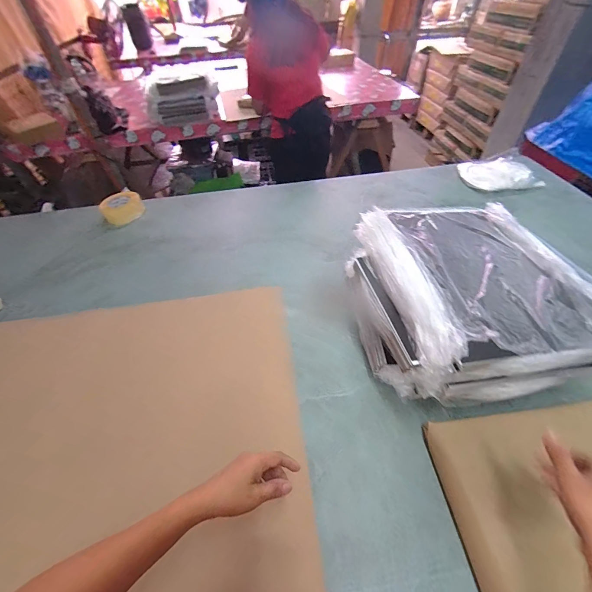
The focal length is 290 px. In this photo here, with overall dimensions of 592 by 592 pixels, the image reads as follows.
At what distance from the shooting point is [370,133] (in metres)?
2.032

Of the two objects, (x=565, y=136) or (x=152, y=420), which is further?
(x=565, y=136)

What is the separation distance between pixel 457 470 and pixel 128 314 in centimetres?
85.2

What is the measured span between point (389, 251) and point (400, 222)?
0.096 metres

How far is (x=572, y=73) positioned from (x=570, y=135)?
1105mm

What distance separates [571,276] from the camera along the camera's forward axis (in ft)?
1.558

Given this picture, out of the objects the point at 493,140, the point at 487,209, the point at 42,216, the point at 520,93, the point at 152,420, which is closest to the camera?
the point at 487,209

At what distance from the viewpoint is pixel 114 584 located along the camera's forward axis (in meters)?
0.318

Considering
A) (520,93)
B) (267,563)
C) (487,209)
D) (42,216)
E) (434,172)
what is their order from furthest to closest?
(520,93), (42,216), (434,172), (487,209), (267,563)

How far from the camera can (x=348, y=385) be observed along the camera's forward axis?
59.8 cm

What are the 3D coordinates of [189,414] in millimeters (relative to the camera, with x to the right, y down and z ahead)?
(-355, 396, 959)

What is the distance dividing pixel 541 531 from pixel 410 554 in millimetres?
187

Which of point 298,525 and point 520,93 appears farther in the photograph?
point 520,93

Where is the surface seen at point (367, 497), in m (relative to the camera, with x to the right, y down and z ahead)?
(0.117, 0.328, 0.469)

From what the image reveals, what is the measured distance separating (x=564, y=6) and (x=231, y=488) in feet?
9.275

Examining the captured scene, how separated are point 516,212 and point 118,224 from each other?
141.9 cm

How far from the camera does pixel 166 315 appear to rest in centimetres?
84.4

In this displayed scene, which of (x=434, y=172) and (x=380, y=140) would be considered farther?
(x=380, y=140)

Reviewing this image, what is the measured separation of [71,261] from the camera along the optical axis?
100.9 centimetres

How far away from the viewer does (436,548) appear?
42.6cm

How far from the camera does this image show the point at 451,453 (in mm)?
490

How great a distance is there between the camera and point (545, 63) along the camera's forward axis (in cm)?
179.8

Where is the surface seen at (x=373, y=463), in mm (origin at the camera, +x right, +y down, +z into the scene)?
(135, 291, 500)
